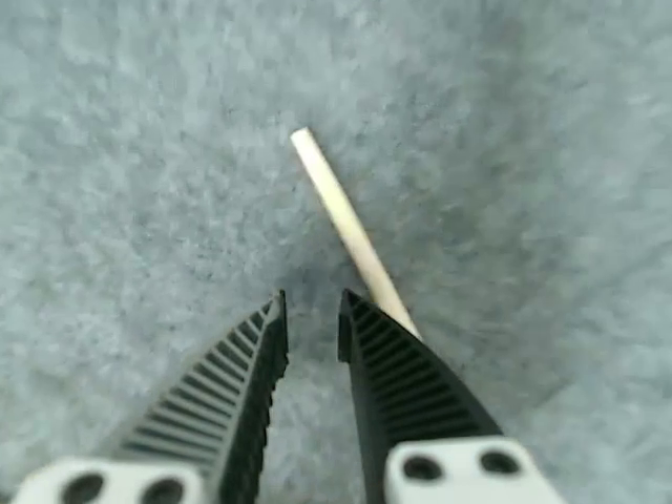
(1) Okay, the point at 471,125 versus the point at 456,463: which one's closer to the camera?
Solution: The point at 456,463.
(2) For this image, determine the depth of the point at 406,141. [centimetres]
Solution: 12.0 centimetres.
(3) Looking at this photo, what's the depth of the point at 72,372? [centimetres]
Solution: 12.6 centimetres.
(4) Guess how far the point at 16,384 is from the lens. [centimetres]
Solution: 12.5 centimetres.
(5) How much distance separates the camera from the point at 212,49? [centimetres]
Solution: 11.1 centimetres.
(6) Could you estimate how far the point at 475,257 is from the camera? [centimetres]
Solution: 12.9 centimetres.
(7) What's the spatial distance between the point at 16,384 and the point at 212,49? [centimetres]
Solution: 9.9 centimetres.
